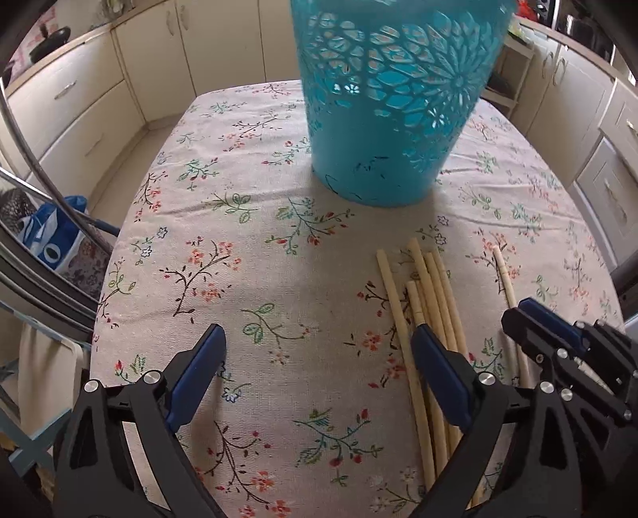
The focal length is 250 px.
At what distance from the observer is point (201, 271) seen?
13.7 cm

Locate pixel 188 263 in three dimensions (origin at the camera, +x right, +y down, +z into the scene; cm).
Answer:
(-8.1, 0.3, 13.9)

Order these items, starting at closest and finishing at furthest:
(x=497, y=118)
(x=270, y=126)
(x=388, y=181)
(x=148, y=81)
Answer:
(x=388, y=181)
(x=270, y=126)
(x=497, y=118)
(x=148, y=81)

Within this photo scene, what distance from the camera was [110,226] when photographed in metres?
0.466

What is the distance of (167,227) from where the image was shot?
154 millimetres

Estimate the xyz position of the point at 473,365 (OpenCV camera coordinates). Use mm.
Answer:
(88, 60, 108)

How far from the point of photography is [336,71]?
9.2cm

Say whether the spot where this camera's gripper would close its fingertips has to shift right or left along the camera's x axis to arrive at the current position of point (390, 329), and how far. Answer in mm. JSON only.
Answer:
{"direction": "right", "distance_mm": 39}

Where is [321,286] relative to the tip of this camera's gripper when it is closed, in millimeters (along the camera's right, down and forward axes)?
(2, -20, 4)

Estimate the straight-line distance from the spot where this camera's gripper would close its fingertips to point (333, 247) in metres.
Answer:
0.046

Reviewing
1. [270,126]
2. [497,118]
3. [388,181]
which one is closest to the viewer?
[388,181]

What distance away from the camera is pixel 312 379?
0.109 meters

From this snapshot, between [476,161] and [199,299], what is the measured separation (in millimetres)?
275

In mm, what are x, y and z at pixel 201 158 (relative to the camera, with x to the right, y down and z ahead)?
(-106, -92, 193)

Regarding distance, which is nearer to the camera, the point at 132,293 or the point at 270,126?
the point at 132,293

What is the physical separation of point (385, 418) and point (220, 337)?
9.0 cm

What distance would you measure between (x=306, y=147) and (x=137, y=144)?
138.1cm

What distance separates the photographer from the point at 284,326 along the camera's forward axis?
0.401 feet

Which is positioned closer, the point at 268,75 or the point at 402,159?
the point at 402,159

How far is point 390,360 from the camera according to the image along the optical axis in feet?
0.372

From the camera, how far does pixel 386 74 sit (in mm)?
82

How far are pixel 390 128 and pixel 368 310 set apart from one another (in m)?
0.096

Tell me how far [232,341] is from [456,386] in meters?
0.105

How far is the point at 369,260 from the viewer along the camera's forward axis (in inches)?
5.65

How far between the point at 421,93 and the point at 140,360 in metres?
0.201

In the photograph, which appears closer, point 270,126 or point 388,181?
point 388,181

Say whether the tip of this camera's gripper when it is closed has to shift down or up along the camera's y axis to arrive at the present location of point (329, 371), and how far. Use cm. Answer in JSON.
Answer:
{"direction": "down", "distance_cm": 2.0}
